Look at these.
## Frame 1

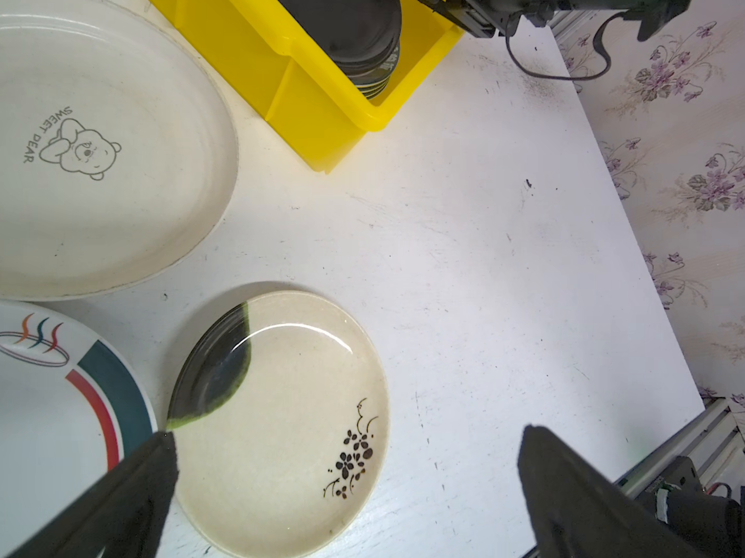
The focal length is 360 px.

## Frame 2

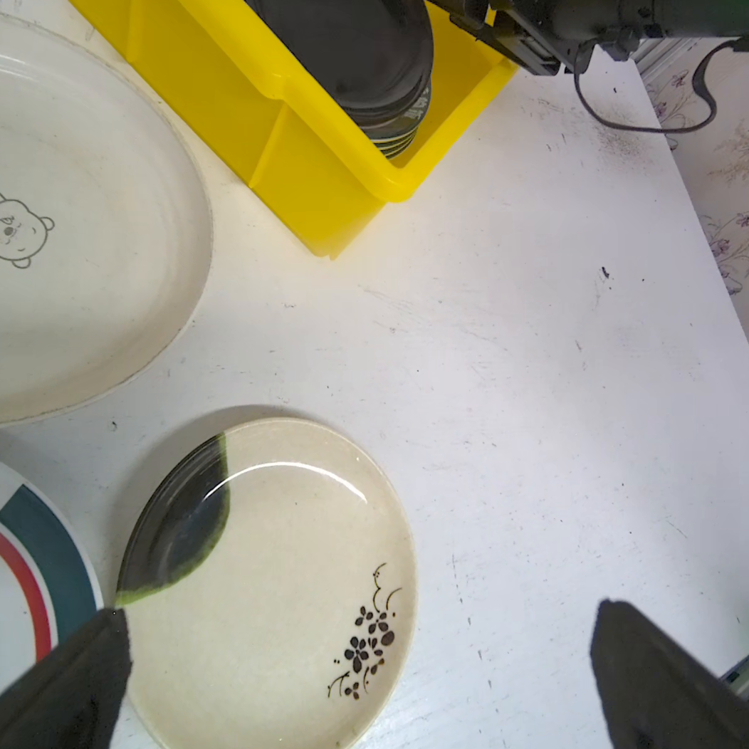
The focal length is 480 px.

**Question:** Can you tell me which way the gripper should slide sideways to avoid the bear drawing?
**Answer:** right

